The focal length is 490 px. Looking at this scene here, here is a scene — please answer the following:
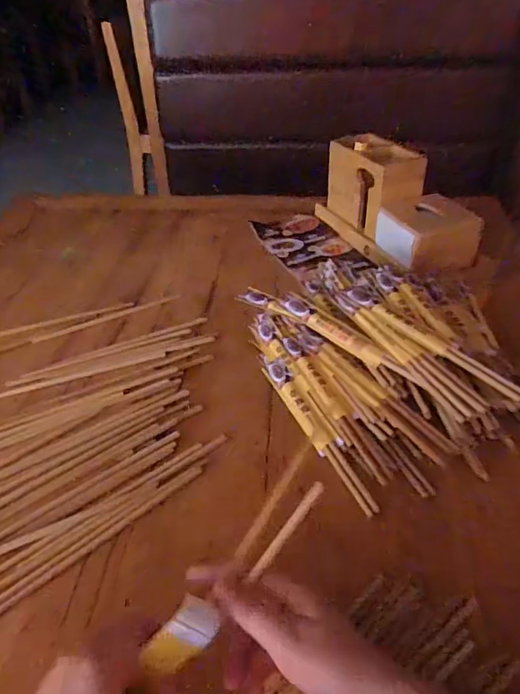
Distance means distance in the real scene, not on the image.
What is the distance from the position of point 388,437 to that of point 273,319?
0.841 ft

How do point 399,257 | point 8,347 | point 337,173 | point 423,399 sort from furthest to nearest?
point 337,173 → point 399,257 → point 8,347 → point 423,399

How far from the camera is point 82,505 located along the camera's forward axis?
0.511m

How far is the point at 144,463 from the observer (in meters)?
0.548

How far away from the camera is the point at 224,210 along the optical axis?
1.136 m

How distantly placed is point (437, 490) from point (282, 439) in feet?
0.576

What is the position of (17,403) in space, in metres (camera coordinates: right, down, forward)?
(-0.313, 0.073, 0.638)

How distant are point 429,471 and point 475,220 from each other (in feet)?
1.702

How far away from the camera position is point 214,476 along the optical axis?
0.534 meters

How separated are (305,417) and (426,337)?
0.553 ft

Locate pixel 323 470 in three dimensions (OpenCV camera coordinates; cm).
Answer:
(6.9, 13.3, 53.2)

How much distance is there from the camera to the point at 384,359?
58.5 cm

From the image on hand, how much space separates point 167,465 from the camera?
21.50 inches

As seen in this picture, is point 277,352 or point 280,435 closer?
point 280,435

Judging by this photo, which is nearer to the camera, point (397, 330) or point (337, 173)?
point (397, 330)

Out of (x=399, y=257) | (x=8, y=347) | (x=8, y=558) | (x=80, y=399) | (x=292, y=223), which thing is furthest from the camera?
(x=292, y=223)

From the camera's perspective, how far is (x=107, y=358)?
704mm

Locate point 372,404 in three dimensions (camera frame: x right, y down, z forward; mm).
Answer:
(127, 65, 558)

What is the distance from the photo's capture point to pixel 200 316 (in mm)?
783

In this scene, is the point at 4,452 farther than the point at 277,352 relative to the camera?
No

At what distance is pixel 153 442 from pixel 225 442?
8.2 centimetres

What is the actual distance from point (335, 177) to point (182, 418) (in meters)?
0.601

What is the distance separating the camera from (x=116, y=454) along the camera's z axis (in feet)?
1.833
